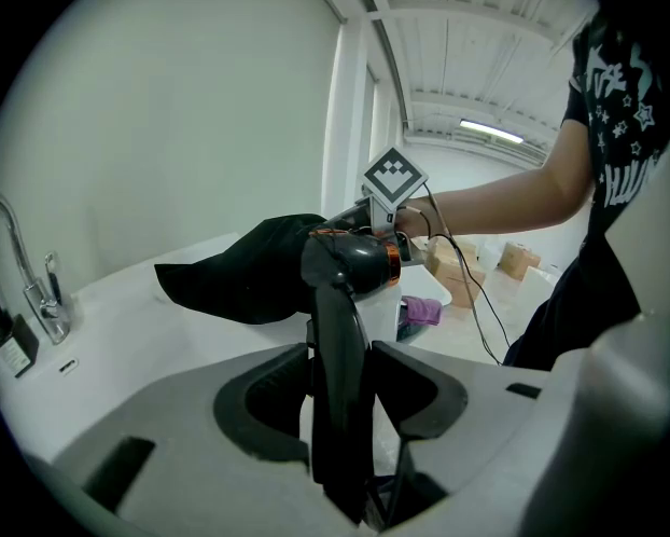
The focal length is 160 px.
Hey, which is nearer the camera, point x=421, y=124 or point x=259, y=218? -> Point x=259, y=218.
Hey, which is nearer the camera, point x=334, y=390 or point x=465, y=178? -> Point x=334, y=390.
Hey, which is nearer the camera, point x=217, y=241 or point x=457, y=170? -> Point x=217, y=241.
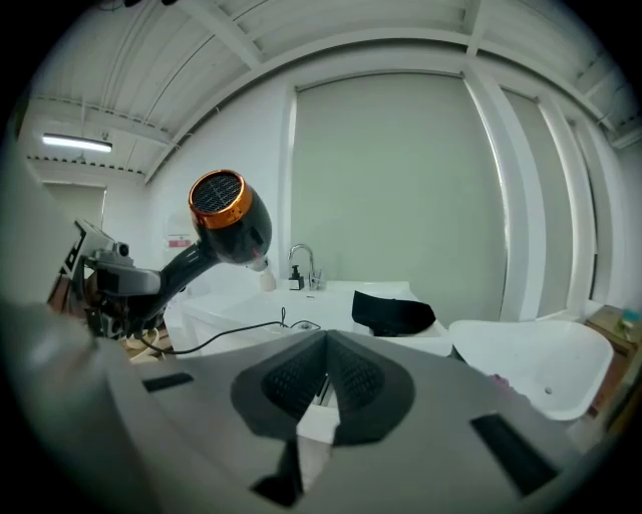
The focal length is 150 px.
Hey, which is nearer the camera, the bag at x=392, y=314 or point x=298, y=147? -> The bag at x=392, y=314.
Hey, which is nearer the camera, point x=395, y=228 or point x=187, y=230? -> Point x=395, y=228.
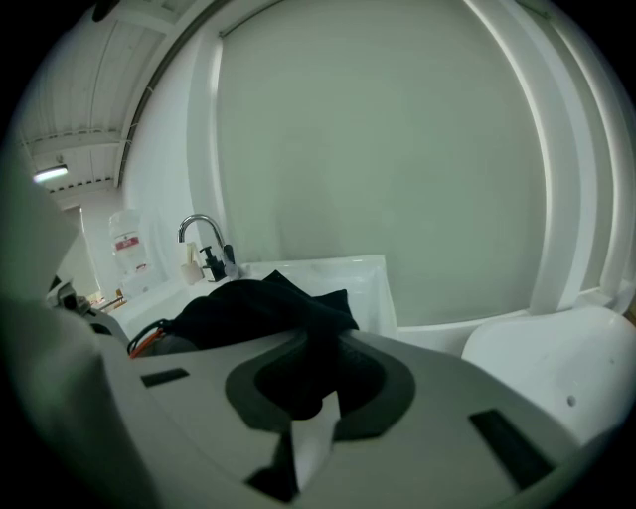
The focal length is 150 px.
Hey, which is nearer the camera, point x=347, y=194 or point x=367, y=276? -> Point x=367, y=276.
